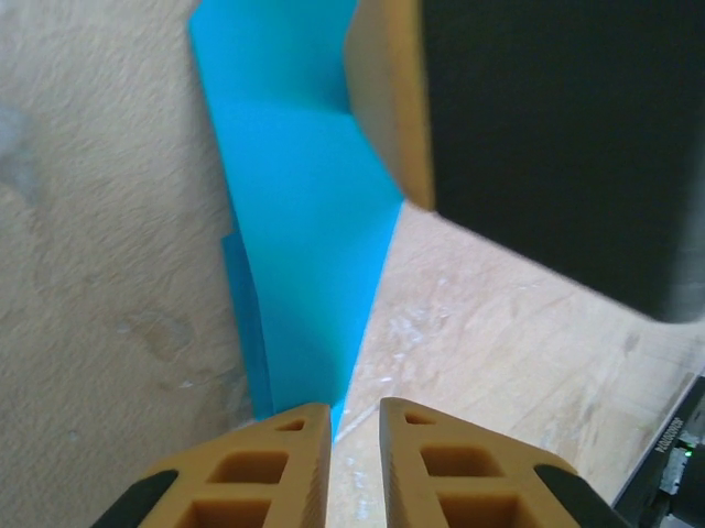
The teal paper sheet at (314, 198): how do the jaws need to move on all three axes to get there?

left: 8 mm, up: 44 mm and forward: 17 mm

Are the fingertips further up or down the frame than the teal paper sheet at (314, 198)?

down

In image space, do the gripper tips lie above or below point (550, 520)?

above

